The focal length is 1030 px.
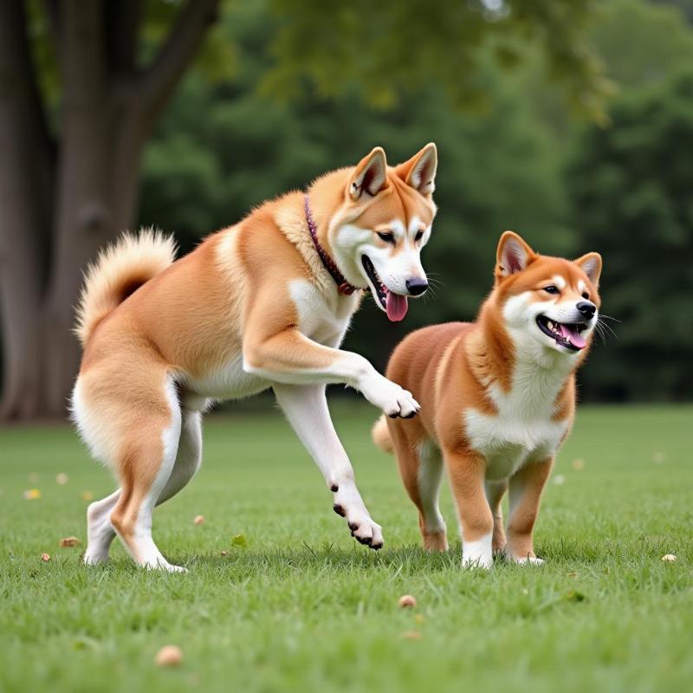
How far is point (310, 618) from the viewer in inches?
128

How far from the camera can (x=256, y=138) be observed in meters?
27.7

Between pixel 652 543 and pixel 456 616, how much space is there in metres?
2.03

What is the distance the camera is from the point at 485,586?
371cm

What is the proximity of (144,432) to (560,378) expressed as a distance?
1947mm

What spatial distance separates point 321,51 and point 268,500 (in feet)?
43.7

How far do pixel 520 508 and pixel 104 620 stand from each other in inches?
85.5

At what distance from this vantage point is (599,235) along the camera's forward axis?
34.7 metres

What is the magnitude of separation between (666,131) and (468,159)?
842 centimetres

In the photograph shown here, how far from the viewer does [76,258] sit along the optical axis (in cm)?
1775

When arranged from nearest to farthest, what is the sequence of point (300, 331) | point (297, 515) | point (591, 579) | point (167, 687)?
point (167, 687), point (591, 579), point (300, 331), point (297, 515)

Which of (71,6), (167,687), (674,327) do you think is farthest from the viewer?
(674,327)

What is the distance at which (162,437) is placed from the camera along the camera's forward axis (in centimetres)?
486

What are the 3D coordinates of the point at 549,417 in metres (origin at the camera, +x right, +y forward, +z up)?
(0.91, 4.62, -0.32)

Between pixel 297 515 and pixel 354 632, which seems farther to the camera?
pixel 297 515

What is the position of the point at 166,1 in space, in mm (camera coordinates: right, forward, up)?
(-3666, 21031, 7040)

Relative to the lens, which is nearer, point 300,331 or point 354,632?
point 354,632

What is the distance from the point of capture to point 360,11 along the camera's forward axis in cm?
1934

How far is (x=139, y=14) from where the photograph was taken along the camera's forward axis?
60.7 feet

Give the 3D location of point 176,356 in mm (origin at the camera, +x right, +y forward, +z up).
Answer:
(-845, 5117, -49)

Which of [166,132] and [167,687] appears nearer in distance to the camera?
[167,687]

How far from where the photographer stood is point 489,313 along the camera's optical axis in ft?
15.7

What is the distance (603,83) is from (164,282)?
15476mm
